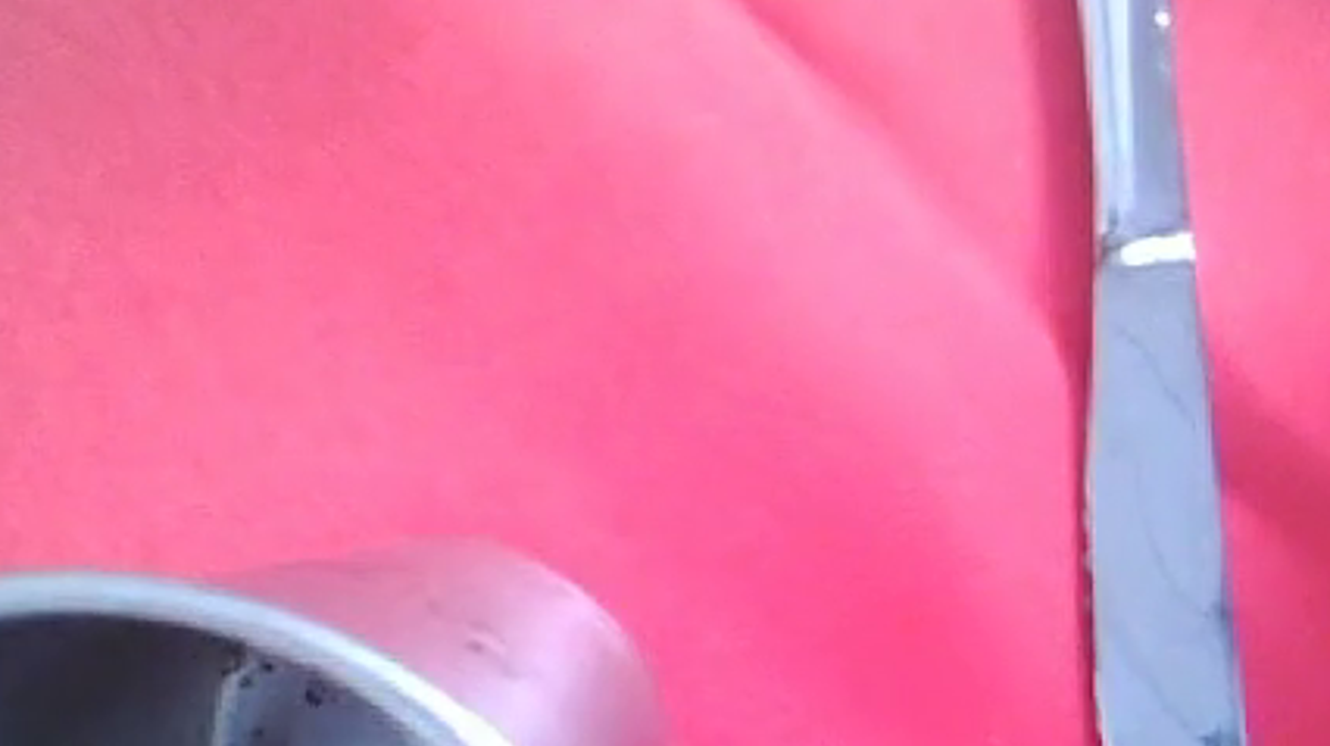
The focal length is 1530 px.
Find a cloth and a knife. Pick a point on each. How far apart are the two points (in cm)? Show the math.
Cloth: at (163, 216), depth ≈ 17.4 cm
Knife: at (1162, 632), depth ≈ 18.2 cm
Difference across the image ≈ 12.5 cm
Depth difference = 18.2 - 17.4 = 0.8 cm
Total distance = √(difference across the image² + depth difference²) = √(12.5² + 0.8²) = 12.5 cm
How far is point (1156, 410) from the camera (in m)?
0.18
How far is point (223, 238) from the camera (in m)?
0.17
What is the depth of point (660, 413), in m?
0.18
